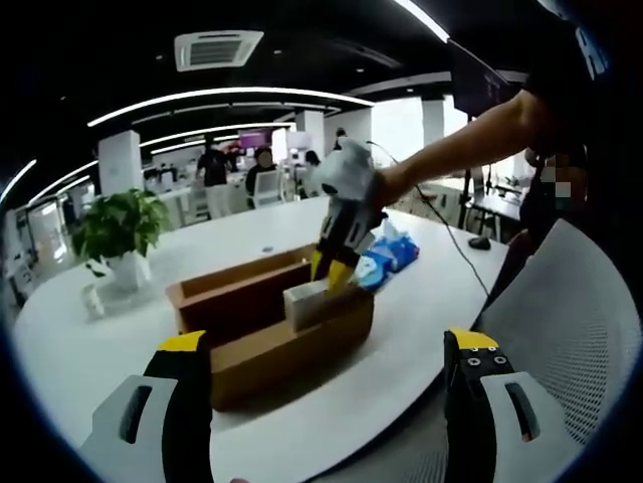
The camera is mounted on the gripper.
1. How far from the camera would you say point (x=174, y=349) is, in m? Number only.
0.071
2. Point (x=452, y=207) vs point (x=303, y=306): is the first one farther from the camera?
yes
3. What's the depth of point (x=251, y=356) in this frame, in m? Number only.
0.210
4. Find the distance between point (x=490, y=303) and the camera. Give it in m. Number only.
0.391
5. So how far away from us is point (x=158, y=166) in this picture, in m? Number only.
4.545
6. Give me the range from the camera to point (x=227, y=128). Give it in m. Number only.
5.636
